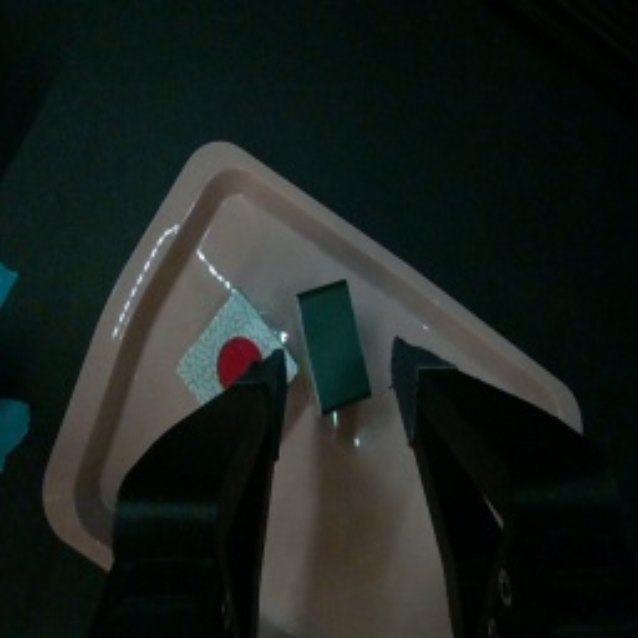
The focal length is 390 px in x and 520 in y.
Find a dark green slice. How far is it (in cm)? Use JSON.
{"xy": [330, 342], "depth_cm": 15.1}
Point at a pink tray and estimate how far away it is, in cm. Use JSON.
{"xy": [188, 262], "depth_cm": 18.3}
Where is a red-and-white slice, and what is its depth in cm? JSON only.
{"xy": [230, 367], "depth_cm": 16.0}
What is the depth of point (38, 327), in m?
0.17
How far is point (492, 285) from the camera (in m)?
0.20
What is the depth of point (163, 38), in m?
0.19
